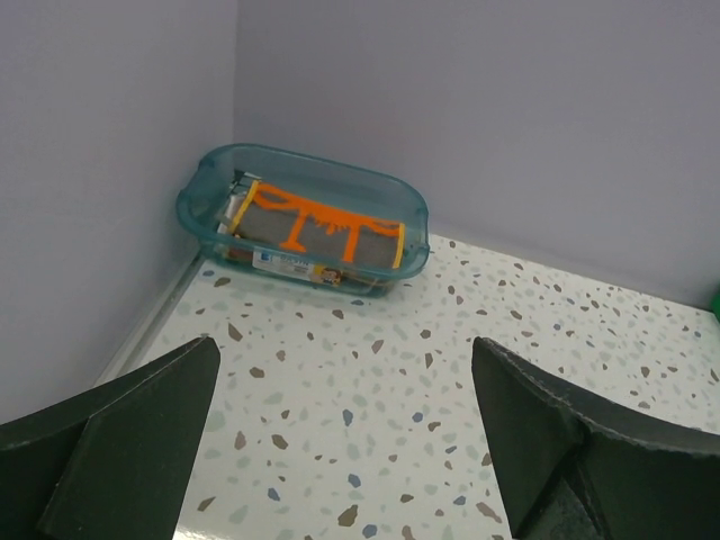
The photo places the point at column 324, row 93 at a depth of 71 cm.
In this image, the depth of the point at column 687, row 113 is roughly 64 cm.
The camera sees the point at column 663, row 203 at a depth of 75 cm.
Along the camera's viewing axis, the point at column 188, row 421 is 12 cm out.
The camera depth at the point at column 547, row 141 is 70 cm.
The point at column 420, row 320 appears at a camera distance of 66 cm.
